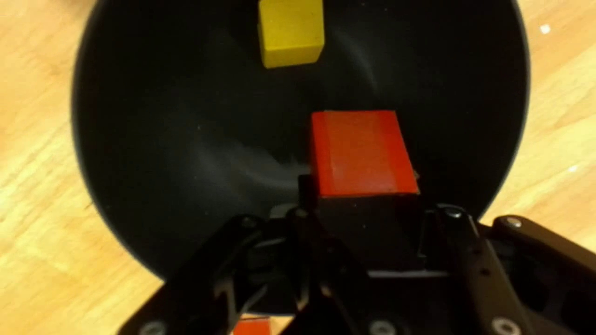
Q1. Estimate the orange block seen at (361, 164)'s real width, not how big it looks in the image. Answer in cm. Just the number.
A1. 4.2

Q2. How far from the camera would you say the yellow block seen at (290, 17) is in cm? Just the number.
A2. 14.8

